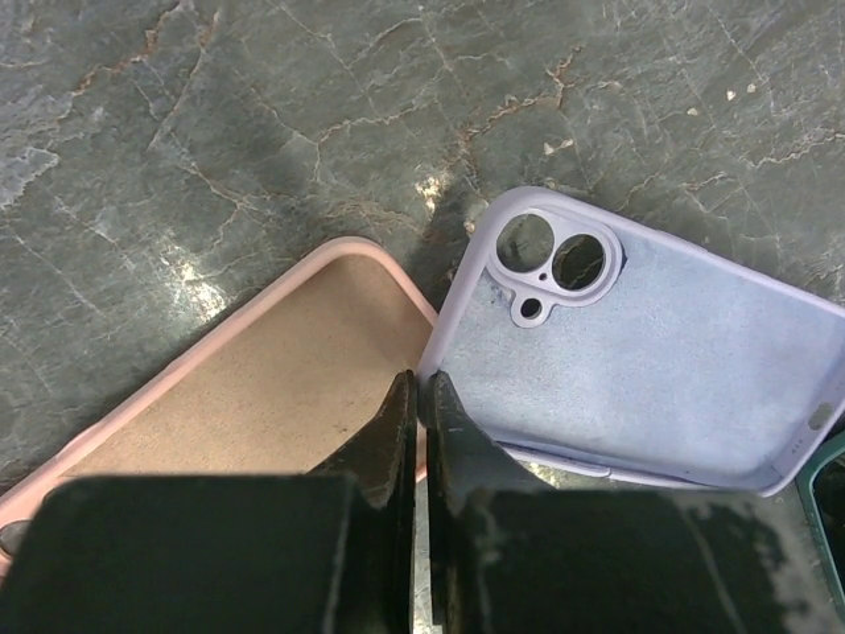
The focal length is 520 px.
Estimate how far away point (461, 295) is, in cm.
13.9
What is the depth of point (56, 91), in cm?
11.6
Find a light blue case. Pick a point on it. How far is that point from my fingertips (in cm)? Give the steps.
Where the fingertips would meet: at (424, 384), depth ≈ 14.9 cm
Light blue case: at (688, 370), depth ≈ 17.7 cm
Forward = object depth − fingertip depth = 17.7 − 14.9 = 2.8 cm
Right of the fingertips ≈ 9.0 cm
Down from the fingertips ≈ -0.1 cm
Distance = √(forward² + right² + down²) = √(2.8² + 9.0² + (-0.1)²) = 9.4 cm
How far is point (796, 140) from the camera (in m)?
0.17
